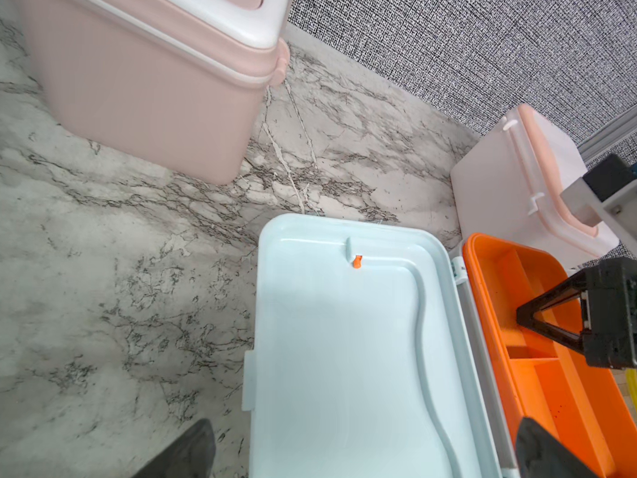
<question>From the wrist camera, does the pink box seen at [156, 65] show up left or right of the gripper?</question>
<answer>Left.</answer>
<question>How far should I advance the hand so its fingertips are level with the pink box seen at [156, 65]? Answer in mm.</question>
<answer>About 180 millimeters.</answer>
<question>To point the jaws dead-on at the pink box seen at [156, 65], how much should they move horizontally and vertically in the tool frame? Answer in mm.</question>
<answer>Left 139 millimeters, up 108 millimeters.</answer>
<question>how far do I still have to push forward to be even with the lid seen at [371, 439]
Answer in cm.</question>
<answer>About 5.5 centimeters.</answer>
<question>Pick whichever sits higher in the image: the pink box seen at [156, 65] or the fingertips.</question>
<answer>The pink box seen at [156, 65].</answer>
